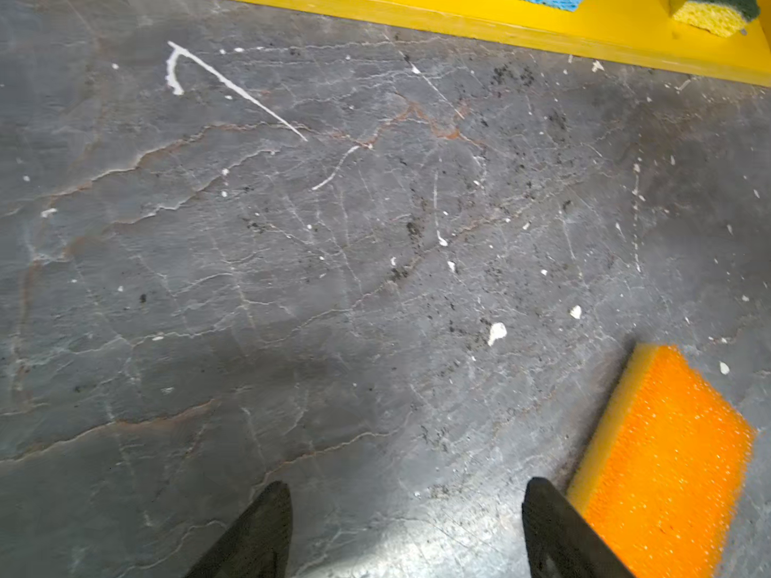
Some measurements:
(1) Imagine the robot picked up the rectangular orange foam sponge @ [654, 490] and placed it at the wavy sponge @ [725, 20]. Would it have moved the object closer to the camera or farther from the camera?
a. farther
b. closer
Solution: a. farther
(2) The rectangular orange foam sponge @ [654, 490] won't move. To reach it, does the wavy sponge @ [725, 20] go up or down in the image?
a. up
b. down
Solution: b. down
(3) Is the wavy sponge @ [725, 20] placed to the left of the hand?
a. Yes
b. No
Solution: b. No
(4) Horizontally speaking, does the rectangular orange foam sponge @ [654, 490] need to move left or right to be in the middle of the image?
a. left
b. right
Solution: a. left
